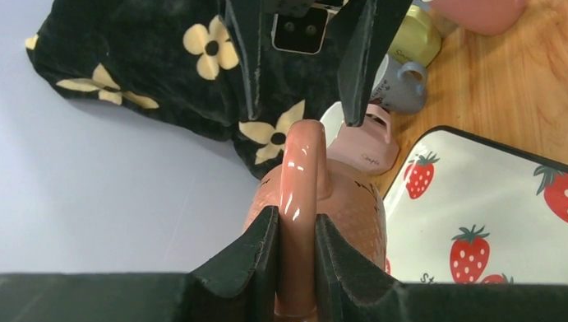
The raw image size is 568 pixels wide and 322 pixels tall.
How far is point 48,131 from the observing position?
2.062ft

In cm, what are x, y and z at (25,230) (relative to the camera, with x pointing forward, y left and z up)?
(55.9, 40.0, -10.7)

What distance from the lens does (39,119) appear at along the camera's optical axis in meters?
0.629

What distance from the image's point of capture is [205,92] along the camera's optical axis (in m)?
0.621

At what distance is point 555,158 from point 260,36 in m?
0.294

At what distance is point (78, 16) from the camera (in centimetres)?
57.7

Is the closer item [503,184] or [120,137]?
[503,184]

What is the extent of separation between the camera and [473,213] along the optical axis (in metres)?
0.356

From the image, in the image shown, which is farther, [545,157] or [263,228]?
[545,157]

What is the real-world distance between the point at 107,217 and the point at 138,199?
0.059 meters

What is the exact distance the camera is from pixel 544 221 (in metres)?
0.288

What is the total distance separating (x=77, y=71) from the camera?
632mm

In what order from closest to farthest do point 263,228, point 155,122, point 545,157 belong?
point 263,228, point 545,157, point 155,122

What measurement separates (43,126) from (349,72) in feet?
2.063

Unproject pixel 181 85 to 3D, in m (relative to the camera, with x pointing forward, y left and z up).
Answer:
(0.620, 0.175, 0.129)

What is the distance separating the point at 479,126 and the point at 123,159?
58.6cm

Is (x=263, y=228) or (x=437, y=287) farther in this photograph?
(x=263, y=228)

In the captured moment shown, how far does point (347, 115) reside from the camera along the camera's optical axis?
183 mm

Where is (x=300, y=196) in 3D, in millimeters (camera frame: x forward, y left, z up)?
(134, -6, -13)

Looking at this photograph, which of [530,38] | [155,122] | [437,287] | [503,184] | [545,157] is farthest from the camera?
[155,122]

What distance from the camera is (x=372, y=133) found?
496 millimetres

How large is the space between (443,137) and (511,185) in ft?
0.393

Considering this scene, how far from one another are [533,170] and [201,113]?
0.543 meters
